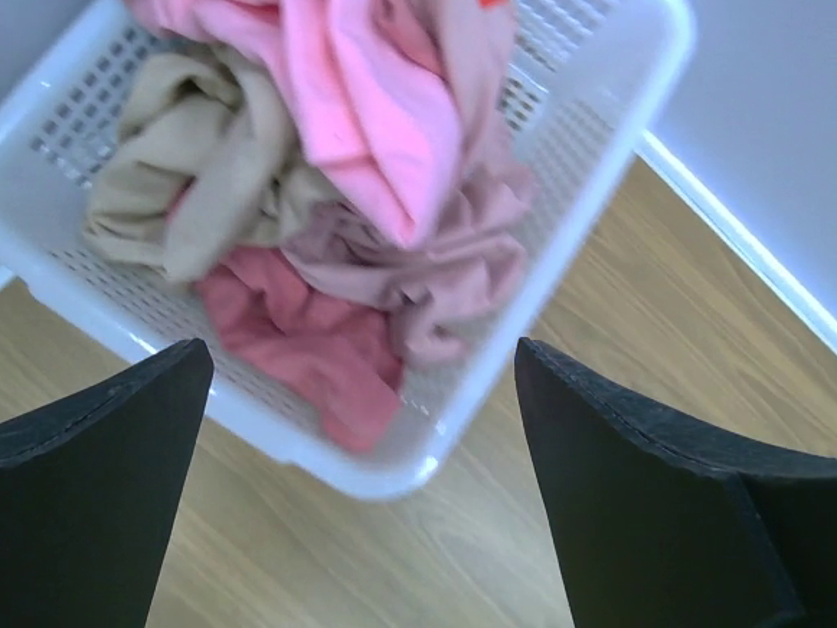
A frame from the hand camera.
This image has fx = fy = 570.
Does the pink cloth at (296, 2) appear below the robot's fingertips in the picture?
Nope.
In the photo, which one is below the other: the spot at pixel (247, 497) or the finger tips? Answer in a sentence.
In the photo, the spot at pixel (247, 497) is below the finger tips.
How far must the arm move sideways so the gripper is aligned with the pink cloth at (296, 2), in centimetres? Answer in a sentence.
The horizontal offset in the image from the tool tip to the pink cloth at (296, 2) is 2.7 centimetres to the left.
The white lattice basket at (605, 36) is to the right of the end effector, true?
yep
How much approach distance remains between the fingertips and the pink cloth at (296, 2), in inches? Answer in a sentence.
Along the gripper's pointing direction, the pink cloth at (296, 2) lies ahead of the fingertips by 5.3 inches.
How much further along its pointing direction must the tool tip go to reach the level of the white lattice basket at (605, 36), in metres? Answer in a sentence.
Along the tool axis, the white lattice basket at (605, 36) sits beyond the tool tip by 0.277 metres.
